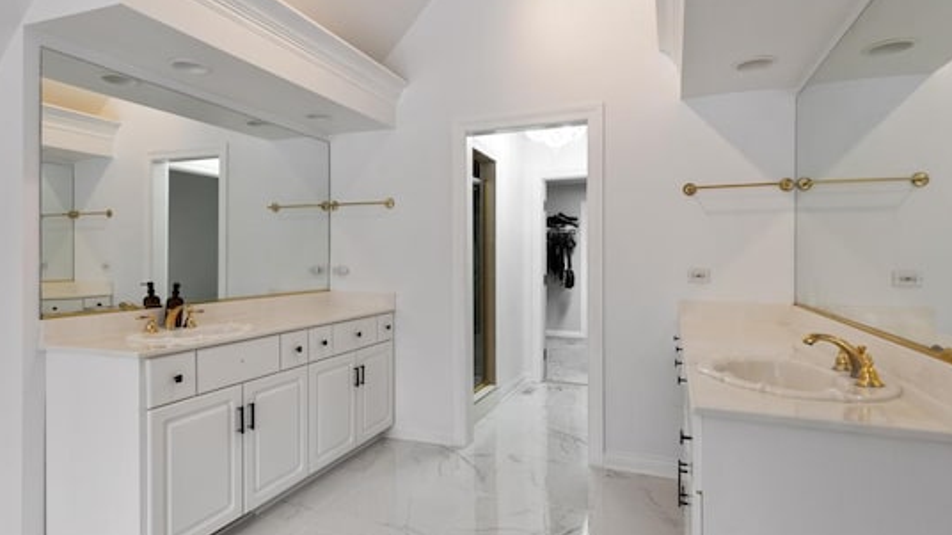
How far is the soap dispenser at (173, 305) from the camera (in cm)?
238.7
